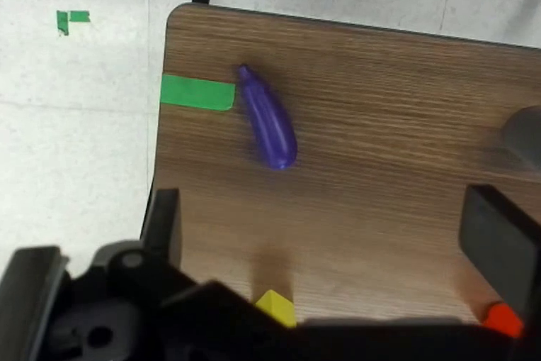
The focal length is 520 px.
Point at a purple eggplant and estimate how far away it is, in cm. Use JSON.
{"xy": [269, 118], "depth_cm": 40.1}
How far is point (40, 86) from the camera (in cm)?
116.5
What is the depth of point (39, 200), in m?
1.280
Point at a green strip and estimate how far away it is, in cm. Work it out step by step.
Pixel: (198, 91)
Edges: (160, 88), (234, 97)
Span in the image = √((234 − 160)² + (97 − 88)²) = 75 px
Actual span ≈ 6.2 cm
Depth = focal length × actual span / span in the image = 520 × 6.2 / 75 = 43.0 cm
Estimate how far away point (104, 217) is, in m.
1.284
